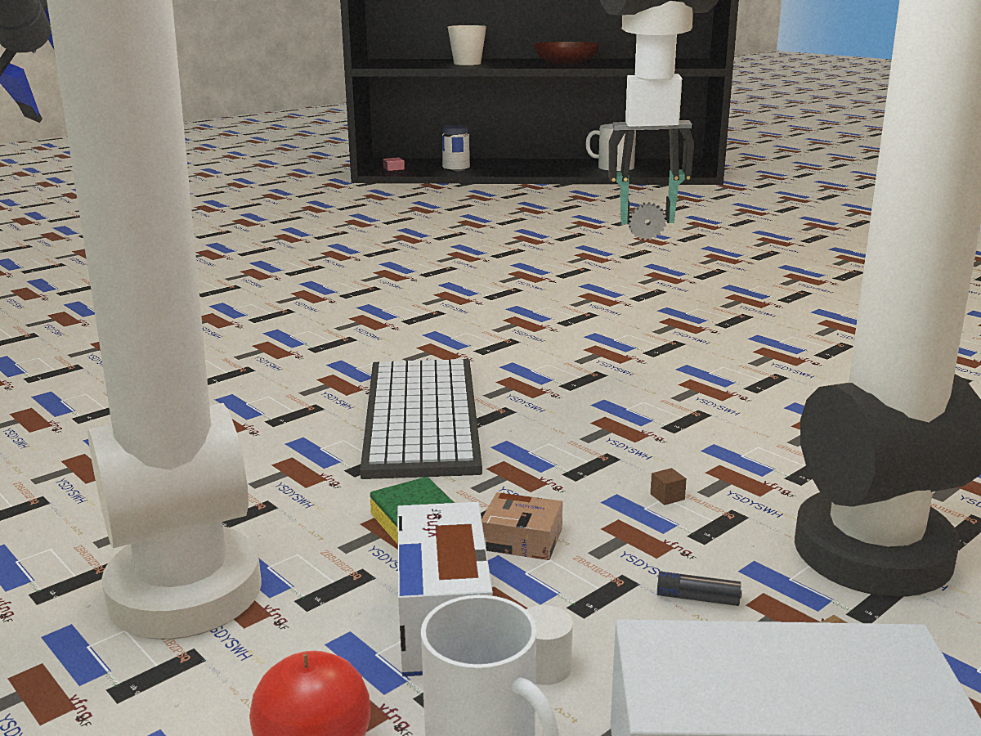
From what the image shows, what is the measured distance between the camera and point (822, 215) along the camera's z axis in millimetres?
2109

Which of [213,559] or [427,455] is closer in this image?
[213,559]

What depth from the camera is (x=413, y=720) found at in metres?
0.735

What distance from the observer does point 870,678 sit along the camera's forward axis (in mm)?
637

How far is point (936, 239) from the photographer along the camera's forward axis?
2.548ft

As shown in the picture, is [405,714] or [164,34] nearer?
[164,34]

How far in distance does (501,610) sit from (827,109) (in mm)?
3218

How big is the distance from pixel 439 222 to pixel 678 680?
5.062 ft

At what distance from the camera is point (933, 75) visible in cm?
73.8

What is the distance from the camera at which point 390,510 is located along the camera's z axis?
96.0 cm

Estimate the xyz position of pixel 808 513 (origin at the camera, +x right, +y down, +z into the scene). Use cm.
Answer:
(29.6, 13.6, 93.2)

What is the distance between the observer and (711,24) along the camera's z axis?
2.463m

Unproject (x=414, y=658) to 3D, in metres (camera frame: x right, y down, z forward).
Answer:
(-0.058, 0.224, 0.773)

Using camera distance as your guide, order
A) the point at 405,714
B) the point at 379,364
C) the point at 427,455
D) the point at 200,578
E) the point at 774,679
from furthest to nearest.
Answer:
the point at 379,364 → the point at 427,455 → the point at 200,578 → the point at 405,714 → the point at 774,679

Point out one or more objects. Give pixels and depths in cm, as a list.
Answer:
- box (522,525): 92.2 cm

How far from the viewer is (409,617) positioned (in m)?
0.758

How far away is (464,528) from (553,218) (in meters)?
1.345

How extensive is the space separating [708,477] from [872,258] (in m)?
0.335
